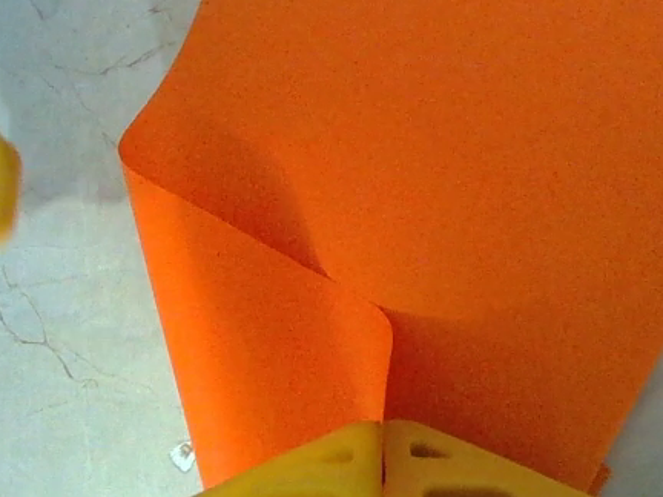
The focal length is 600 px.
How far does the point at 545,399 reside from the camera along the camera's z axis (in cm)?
8.3

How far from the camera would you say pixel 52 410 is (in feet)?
0.475

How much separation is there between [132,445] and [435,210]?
0.275 feet

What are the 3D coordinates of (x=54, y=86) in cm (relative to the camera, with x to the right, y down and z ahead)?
(-6.4, -3.8, 14.3)

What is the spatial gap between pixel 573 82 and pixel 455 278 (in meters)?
0.032

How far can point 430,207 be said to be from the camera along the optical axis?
0.299 ft

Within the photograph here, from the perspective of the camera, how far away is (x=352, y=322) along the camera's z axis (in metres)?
0.098

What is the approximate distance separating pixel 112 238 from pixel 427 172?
0.245 feet

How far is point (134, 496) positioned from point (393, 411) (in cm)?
6.7

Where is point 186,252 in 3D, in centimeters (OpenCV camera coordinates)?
(-2.7, 0.1, 11.8)

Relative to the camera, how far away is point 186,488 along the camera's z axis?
122 mm

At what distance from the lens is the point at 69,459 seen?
14.1 centimetres

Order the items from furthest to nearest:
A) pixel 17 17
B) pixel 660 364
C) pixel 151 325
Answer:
pixel 17 17 → pixel 151 325 → pixel 660 364

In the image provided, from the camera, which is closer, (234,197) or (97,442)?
(234,197)

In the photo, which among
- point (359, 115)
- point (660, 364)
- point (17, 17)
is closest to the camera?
point (660, 364)

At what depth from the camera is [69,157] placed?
14.0cm

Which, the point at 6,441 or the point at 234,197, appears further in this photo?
the point at 6,441

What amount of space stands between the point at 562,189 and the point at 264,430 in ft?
0.212

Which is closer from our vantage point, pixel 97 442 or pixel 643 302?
pixel 643 302

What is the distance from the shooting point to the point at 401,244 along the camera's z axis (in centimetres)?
9.4

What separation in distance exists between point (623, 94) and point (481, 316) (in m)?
0.036

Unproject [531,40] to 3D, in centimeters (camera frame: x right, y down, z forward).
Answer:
(2.8, -2.9, 8.3)

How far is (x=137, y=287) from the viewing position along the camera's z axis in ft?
0.422
